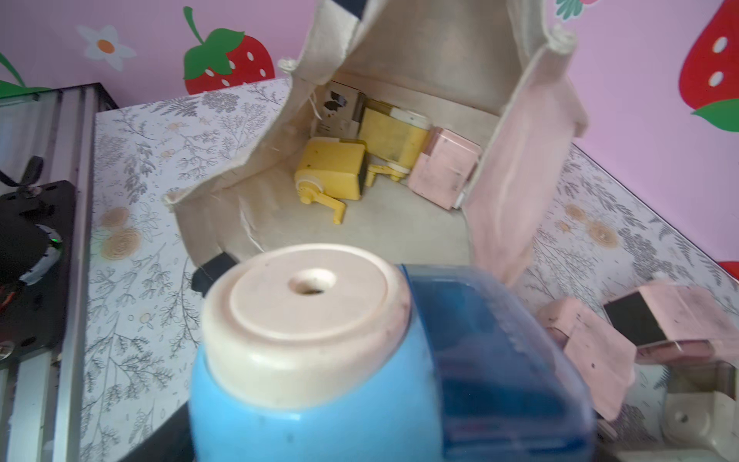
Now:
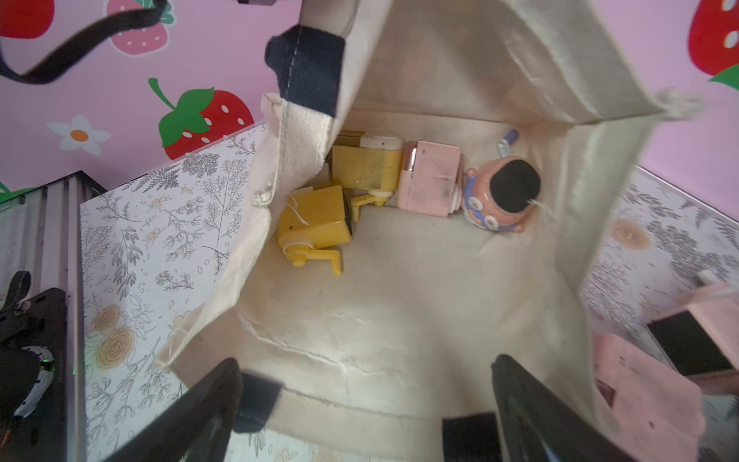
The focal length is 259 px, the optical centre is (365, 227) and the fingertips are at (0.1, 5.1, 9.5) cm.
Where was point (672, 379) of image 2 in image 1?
[615, 337]
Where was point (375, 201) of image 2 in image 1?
[391, 174]
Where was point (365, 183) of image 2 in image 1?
[386, 152]
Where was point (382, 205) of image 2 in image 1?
[397, 181]
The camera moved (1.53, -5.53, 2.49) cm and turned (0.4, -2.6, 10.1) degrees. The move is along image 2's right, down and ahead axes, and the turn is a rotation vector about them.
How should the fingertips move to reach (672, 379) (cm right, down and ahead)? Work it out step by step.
In image 1: (615, 337)
Lens distortion: small
Without the rotation = (615, 337) rotated by (-0.4, 2.6, -10.1) degrees = (656, 296)
Shift in y = 296 - 379 = -83 px
Pixels from centre = 296 - 227 = 69 px
Depth = (focal length * move down - pixels from centre * move ahead) / shift = (259 * (-5.53) - 69 * 2.49) / (-83) = (-1432.27 - 171.81) / (-83) = -1604.08 / (-83) = 19.3 cm
Right of the camera ≈ 23.0 cm
Down from the camera ≈ 10.6 cm
From the fingertips = (right, down, depth) - fingertips = (23.0, 10.6, 19.3) - (0.1, 5.1, 9.5) = (22.9, 5.5, 9.8) cm
Is that point where the fingertips would close? no
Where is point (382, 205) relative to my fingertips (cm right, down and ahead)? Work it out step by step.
In image 1: (397, 181)
Lens distortion: small, but non-square pixels can throw off triangulation
Estimated depth ≈ 33.0 cm
Right of the camera = (x - centre x) * depth / focal length = (382 - 365) * 33.0 / 259 = 2.2 cm
Down from the camera = (y - centre y) * depth / focal length = (205 - 227) * 33.0 / 259 = -2.8 cm
From the fingertips = (right, down, depth) - fingertips = (2.2, -2.8, 33.0) - (0.1, 5.1, 9.5) = (2.1, -7.9, 23.5) cm
Is that point where the fingertips would close? no
